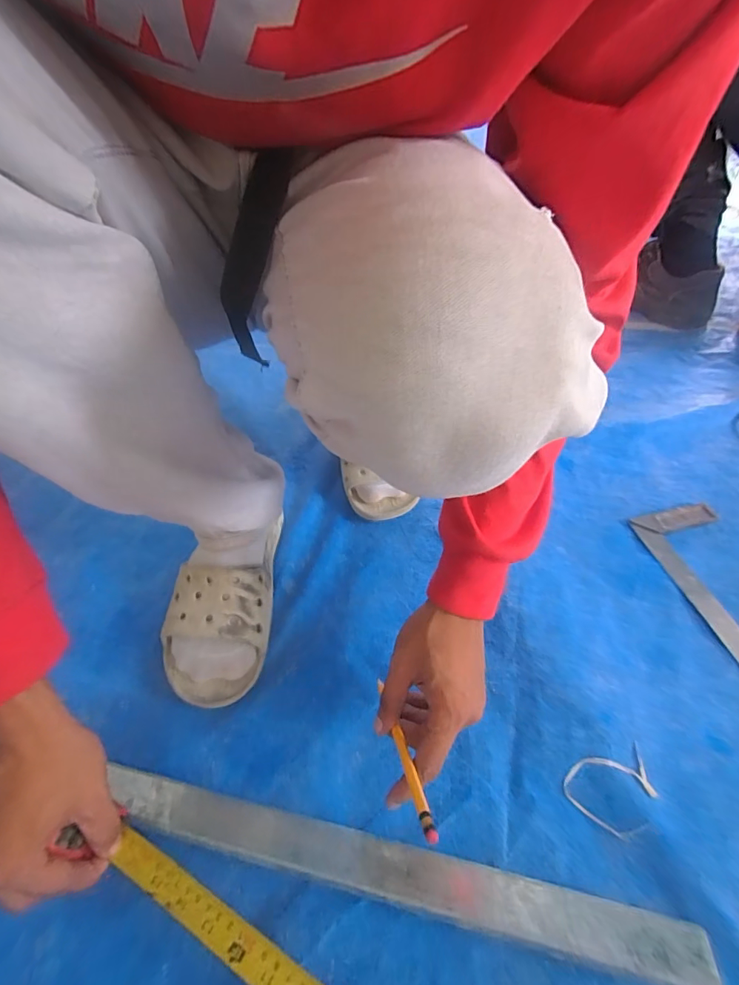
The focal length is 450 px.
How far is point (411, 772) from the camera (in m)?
0.348
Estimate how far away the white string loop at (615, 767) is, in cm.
36.7
